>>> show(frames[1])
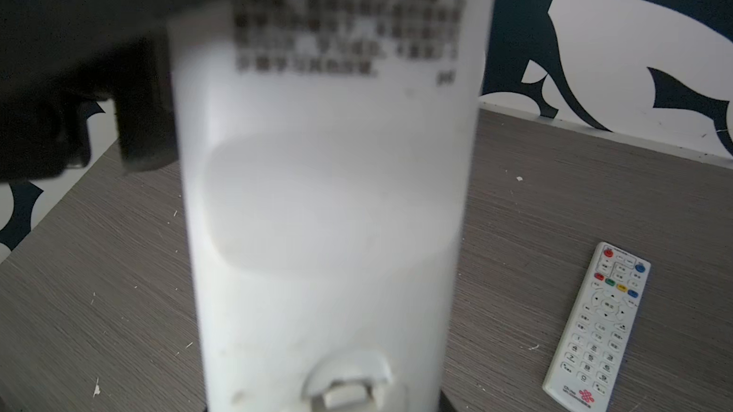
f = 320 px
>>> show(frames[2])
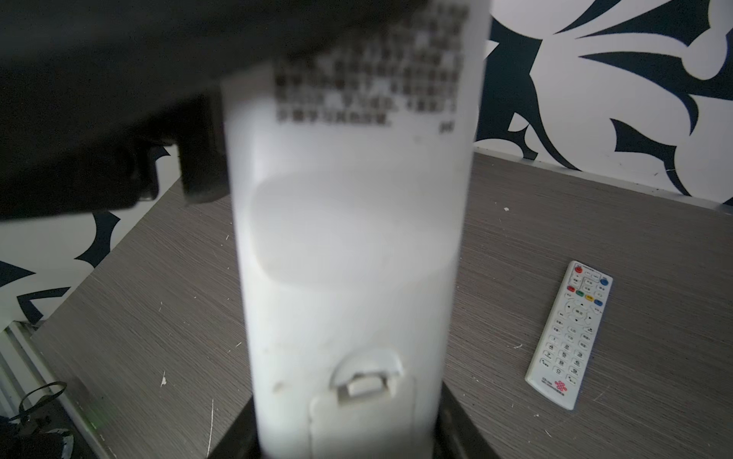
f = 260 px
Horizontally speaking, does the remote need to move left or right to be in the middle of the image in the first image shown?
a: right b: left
b
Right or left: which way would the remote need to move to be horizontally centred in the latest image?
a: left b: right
a
